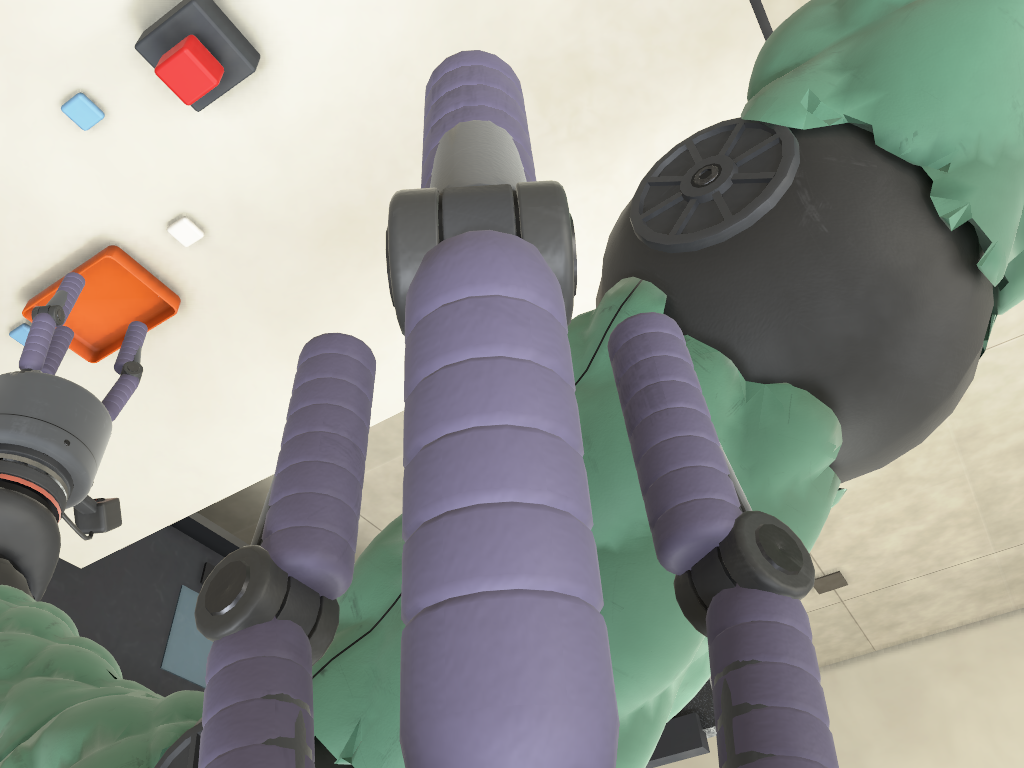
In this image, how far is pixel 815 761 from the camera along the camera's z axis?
94 millimetres

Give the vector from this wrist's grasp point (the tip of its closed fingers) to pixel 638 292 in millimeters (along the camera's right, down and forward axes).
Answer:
(35, -12, 69)

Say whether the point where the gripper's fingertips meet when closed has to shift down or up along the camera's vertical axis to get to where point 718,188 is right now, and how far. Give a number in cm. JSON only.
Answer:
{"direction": "up", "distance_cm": 3.7}

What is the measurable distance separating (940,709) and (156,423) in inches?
135.76

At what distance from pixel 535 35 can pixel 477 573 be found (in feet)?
3.136

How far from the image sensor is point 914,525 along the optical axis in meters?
3.010

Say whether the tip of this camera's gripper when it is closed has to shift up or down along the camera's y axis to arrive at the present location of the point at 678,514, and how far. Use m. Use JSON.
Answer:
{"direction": "down", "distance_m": 0.029}

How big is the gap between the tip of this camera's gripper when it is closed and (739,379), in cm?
8.1

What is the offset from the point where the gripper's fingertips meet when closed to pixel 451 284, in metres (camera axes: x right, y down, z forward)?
(-0.001, 0.003, -0.067)

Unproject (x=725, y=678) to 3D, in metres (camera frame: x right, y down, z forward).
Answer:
(0.027, 0.038, 0.105)

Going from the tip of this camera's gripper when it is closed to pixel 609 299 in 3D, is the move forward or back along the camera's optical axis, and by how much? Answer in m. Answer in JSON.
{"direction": "forward", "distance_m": 0.076}

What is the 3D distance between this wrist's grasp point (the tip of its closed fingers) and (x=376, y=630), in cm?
9.5

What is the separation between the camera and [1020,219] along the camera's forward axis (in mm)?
201

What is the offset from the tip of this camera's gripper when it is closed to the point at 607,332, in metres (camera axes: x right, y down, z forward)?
(0.027, -0.002, 0.070)

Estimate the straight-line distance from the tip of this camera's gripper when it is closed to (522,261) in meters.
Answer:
0.066

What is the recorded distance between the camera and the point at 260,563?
11.3 centimetres

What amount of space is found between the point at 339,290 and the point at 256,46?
349mm

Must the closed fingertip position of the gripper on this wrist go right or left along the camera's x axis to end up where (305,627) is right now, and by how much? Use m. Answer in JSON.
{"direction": "left", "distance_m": 0.025}

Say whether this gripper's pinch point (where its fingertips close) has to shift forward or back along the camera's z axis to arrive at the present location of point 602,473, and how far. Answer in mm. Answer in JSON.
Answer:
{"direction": "forward", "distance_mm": 51}

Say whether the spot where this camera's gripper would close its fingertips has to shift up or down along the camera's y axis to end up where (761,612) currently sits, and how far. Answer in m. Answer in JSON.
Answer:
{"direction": "down", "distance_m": 0.041}
